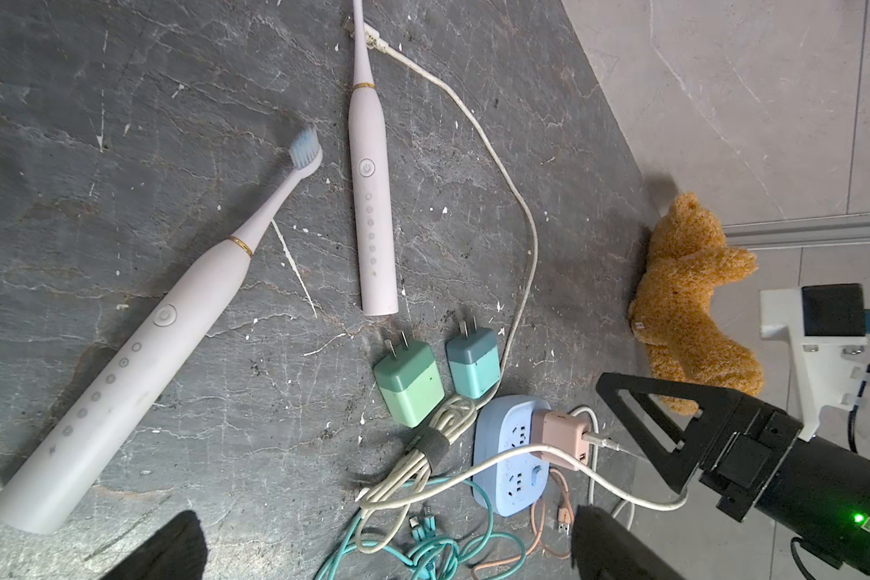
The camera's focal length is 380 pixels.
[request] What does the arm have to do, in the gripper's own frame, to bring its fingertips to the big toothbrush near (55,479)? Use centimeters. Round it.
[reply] left 13 cm; down 3 cm; forward 4 cm
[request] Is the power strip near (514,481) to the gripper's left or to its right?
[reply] right
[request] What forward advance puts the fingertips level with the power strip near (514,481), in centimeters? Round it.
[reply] around 19 cm
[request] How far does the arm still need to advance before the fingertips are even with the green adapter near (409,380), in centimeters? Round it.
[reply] around 15 cm
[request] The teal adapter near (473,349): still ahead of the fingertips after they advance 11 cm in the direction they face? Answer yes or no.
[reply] yes
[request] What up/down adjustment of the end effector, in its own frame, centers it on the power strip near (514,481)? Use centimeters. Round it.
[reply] down 19 cm
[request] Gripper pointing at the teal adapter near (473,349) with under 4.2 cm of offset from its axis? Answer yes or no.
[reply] no
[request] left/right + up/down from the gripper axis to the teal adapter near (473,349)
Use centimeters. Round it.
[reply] right 7 cm; down 7 cm
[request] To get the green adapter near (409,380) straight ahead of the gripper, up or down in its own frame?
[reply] down
